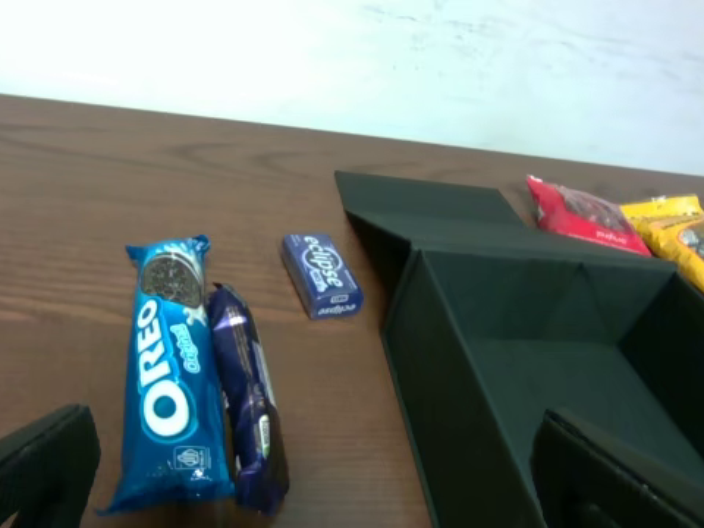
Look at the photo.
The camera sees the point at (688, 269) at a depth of 0.498 m.
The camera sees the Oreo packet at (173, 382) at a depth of 0.230 m.
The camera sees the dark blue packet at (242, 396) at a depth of 0.249 m.
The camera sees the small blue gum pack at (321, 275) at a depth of 0.348 m.
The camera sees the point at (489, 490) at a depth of 0.209 m.
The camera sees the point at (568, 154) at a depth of 0.732 m.
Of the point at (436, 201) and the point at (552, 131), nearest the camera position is the point at (436, 201).
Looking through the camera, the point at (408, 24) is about 0.577 m away.
